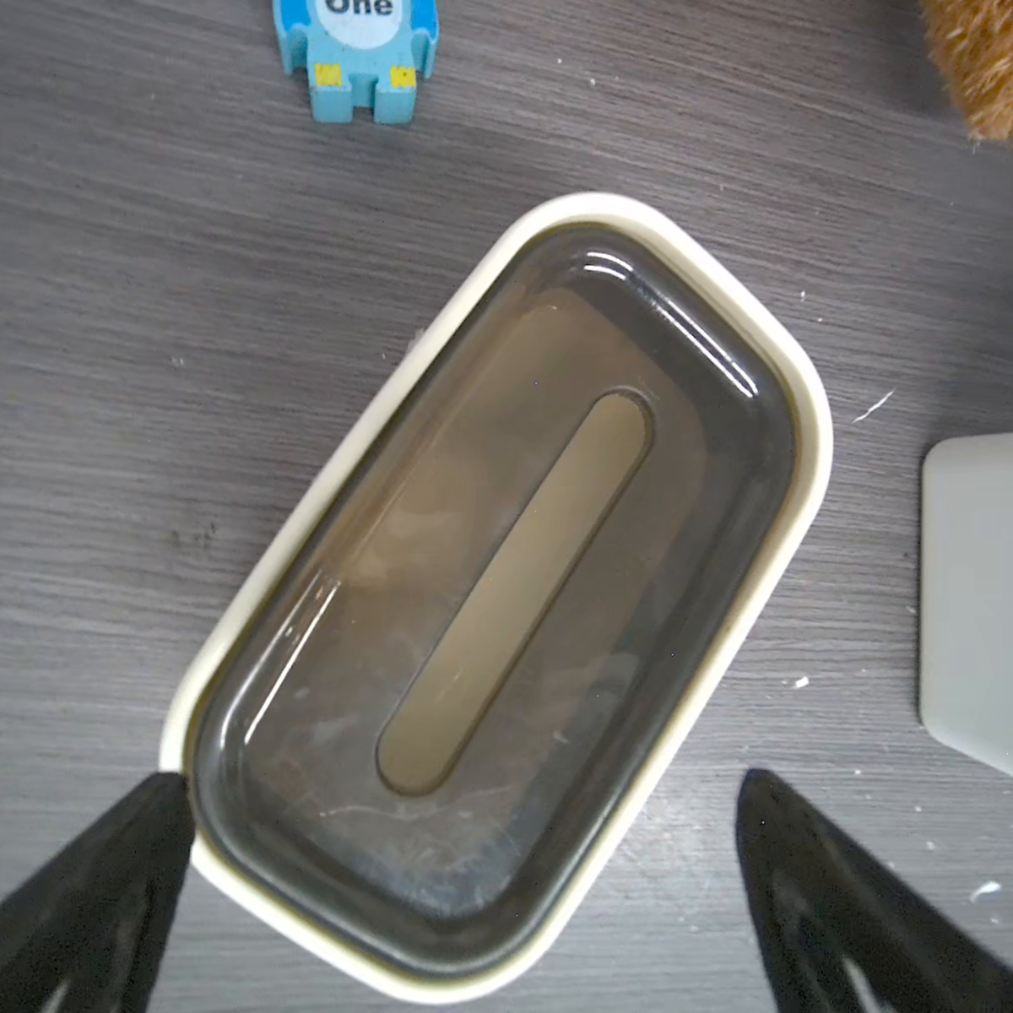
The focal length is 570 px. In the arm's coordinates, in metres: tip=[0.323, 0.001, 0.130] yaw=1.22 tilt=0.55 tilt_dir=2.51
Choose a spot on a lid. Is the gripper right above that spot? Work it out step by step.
Lid: pixel (454, 677)
Where the gripper would land: (398, 650)
Offset right in the image: about 0.021 m
Offset up in the image: about -0.010 m
Image right, in the arm's axes = (cos(yaw), sin(yaw)) = (cos(1.22), sin(1.22)) = (0.344, 0.939)
Image up, in the arm's axes = (-sin(yaw), cos(yaw)) = (-0.939, 0.344)
Move = offset right * image right + offset up * image up = 0.021 * (0.344, 0.939) + (-0.010) * (-0.939, 0.344) = (0.017, 0.016) m
New position = tip + move = (0.323, 0.001) + (0.017, 0.016) = (0.340, 0.017) m
Length of the move = sqrt(0.017^2 + 0.016^2) = 0.023 m
Lined up (within 0.02 m)? 0.023 >= 0.02, so no
